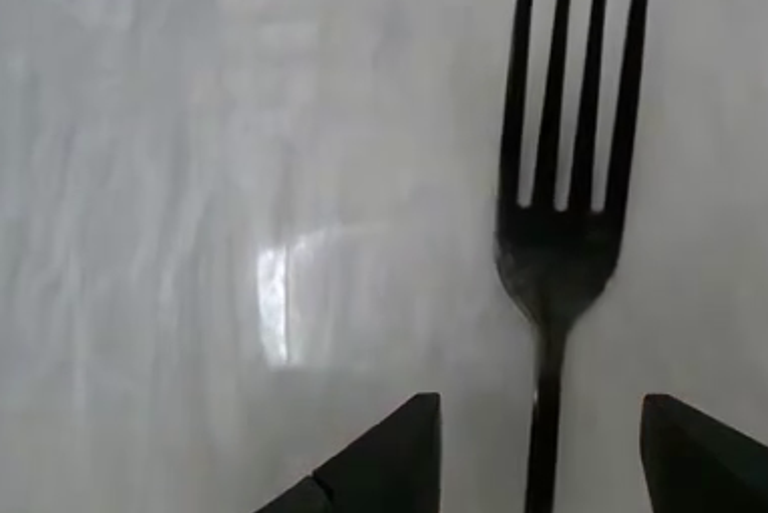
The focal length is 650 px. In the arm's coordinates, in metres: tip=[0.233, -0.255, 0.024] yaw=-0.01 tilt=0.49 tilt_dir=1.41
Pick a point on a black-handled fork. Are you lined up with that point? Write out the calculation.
Black-handled fork: pixel (559, 244)
Going straight down, the gripper lands at: (505, 415)
Gap right in the image ≈ 0.013 m
Gap up in the image ≈ 0.042 m
Image right, in the arm's axes = (cos(yaw), sin(yaw)) = (cos(-0.01), sin(-0.01)) = (1.000, -0.010)
Image up, in the arm's axes = (-sin(yaw), cos(yaw)) = (0.010, 1.000)
Move = gap right * image right + gap up * image up = 0.013 * (1.000, -0.010) + 0.042 * (0.010, 1.000) = (0.013, 0.042) m
New position = tip + move = (0.233, -0.255) + (0.013, 0.042) = (0.246, -0.213) m
Distance to move = sqrt(0.013^2 + 0.042^2) = 0.044 m
Lined up (within 0.02 m)? 0.044 >= 0.02, so no
